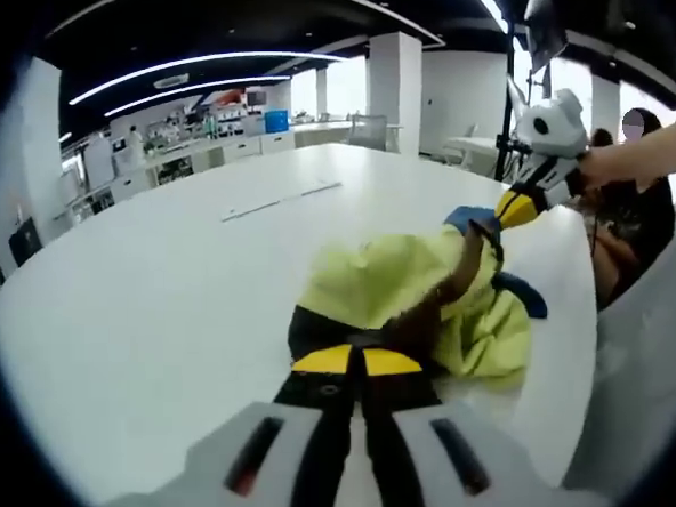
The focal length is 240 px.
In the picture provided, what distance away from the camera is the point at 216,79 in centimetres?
442.3

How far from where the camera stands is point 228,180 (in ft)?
2.181

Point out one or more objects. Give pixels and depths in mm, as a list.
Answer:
- white table [152,298]: 246 mm
- crumpled garment [380,281]: 185 mm

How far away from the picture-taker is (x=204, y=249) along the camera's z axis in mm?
341

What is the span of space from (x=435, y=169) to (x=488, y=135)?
4.298 meters

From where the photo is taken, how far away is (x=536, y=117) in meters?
0.175

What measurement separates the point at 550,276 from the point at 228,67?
6979 mm

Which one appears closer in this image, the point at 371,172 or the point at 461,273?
the point at 461,273

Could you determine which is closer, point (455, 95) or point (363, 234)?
point (363, 234)

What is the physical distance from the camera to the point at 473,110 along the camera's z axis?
3.510m

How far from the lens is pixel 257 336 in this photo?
0.686ft

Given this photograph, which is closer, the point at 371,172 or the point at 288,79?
the point at 371,172

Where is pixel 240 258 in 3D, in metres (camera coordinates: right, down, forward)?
(-0.136, 0.008, 0.316)

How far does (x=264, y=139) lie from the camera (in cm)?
215.3

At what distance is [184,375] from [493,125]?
5091 millimetres

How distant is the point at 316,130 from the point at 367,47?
10.869ft

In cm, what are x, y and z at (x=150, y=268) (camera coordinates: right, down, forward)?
(-30.5, 2.8, 30.0)

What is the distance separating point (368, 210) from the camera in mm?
431
